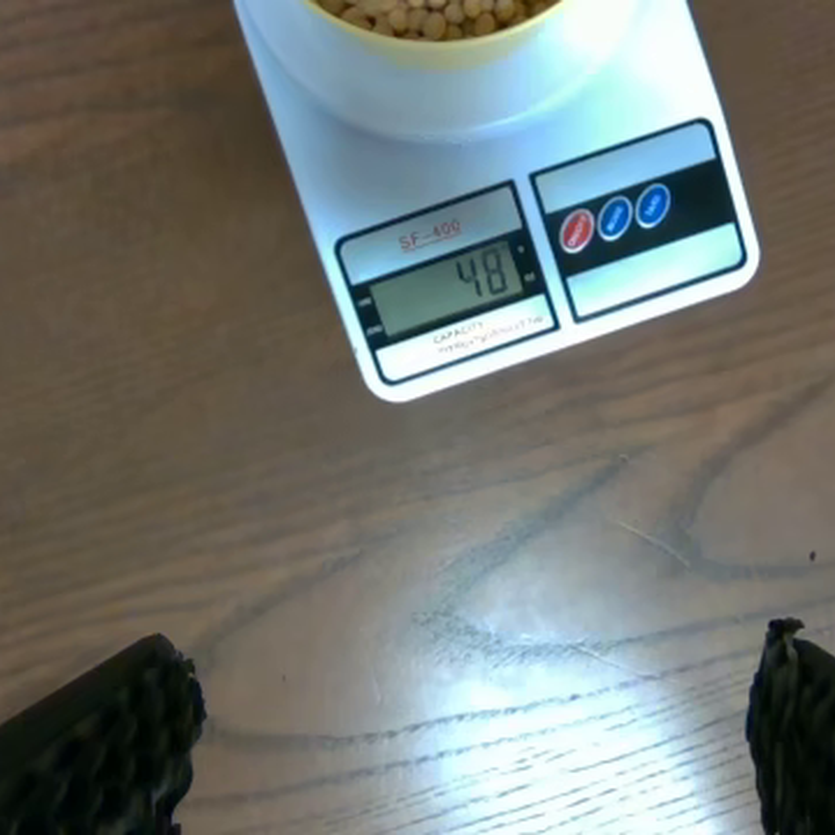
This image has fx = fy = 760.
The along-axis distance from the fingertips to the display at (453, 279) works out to 0.193 meters.
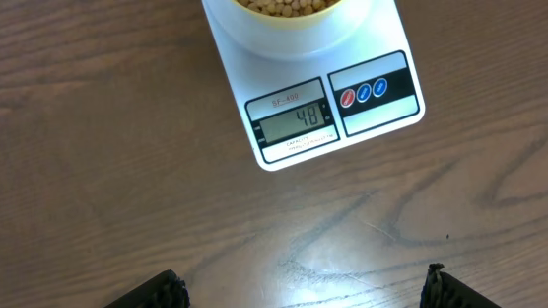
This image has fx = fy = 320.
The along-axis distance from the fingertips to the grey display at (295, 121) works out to 0.192 meters.
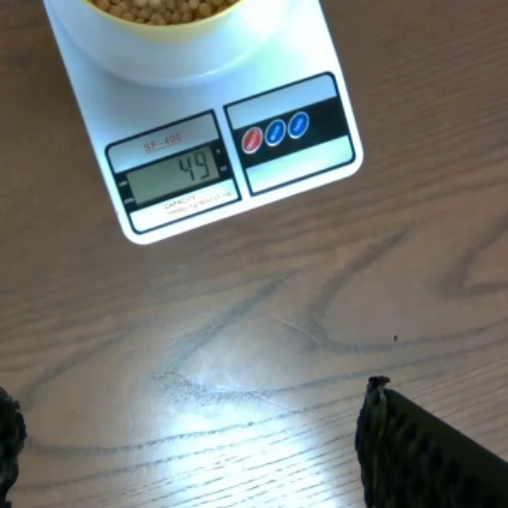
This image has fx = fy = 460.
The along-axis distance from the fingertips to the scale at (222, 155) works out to 0.197 meters.
